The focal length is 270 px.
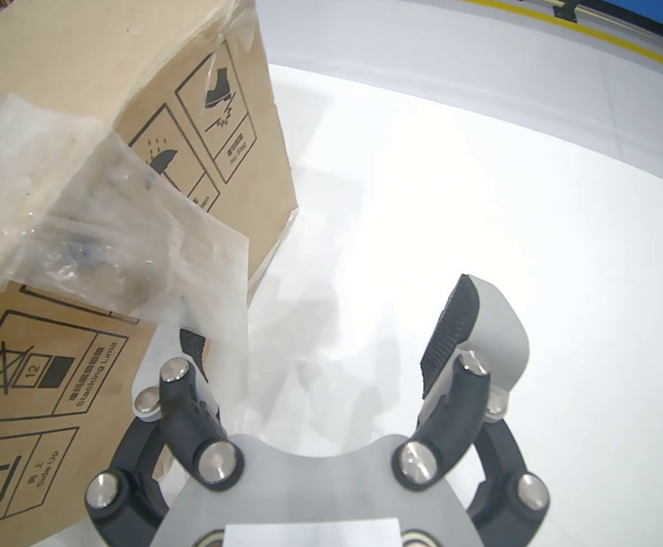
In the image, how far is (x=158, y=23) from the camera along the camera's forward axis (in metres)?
0.09

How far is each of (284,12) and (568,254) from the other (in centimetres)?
189.9

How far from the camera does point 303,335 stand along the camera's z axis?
8.42 inches

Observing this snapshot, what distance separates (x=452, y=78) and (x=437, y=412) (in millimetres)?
1532

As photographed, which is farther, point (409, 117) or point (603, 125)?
point (603, 125)

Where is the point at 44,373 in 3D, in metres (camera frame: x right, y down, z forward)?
(-0.095, 0.034, 0.085)

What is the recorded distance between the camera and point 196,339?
10.6cm

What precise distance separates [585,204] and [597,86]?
5.338ft

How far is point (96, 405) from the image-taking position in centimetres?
11.1

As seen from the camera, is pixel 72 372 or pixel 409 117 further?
pixel 409 117

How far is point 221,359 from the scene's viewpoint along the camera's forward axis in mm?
209

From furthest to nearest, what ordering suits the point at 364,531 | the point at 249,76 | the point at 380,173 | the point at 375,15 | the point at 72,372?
1. the point at 375,15
2. the point at 380,173
3. the point at 249,76
4. the point at 72,372
5. the point at 364,531

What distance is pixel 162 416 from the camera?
0.233 ft

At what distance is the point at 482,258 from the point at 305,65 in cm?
141.2

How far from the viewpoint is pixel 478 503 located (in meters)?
0.07

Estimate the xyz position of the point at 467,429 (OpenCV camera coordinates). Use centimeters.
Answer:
(3.1, 3.7, 6.2)

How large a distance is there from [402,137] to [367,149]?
4.0cm

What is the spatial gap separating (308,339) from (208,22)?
19.1cm

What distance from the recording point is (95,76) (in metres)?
0.08

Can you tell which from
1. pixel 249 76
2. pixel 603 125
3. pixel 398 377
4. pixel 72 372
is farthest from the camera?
pixel 603 125

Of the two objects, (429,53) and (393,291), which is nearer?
(393,291)

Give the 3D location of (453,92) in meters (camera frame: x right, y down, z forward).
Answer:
(0.539, -0.795, 1.146)

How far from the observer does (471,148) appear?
265mm
